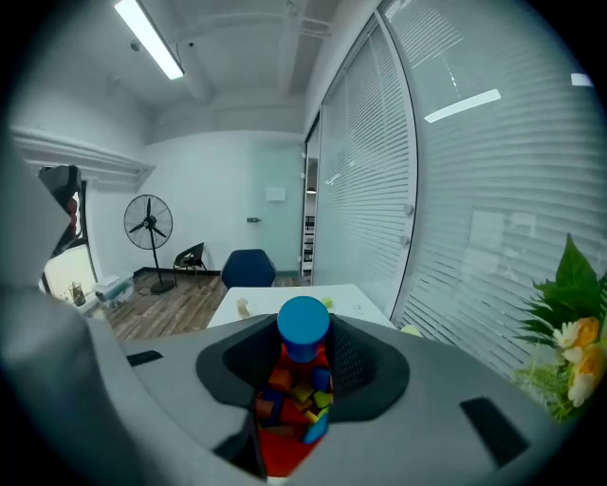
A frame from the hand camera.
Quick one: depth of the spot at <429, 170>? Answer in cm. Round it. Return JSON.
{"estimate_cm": 30}
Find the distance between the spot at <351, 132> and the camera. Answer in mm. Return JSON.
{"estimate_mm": 704}
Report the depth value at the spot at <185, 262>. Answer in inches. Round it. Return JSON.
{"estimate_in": 73}
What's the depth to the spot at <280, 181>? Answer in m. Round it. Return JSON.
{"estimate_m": 2.14}
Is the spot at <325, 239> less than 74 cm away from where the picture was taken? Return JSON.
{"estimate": false}
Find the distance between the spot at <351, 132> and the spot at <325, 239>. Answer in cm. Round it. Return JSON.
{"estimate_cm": 79}
